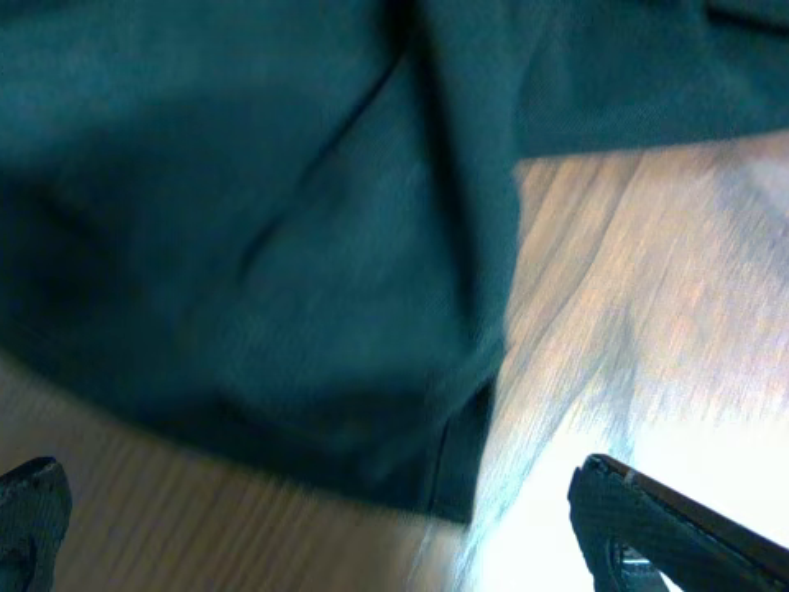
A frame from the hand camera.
Q1. Along the line the hand is pointing, how far ahead of the fingertips does the black garment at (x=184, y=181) lie? Roughly is fine.
A1. Around 86mm

Q2. Up or down relative to the camera picture to get the arm pointing at the black garment?
A2. Up

Q3. Is the black garment on the left or right of the gripper as seen in the photo?
A3. Left

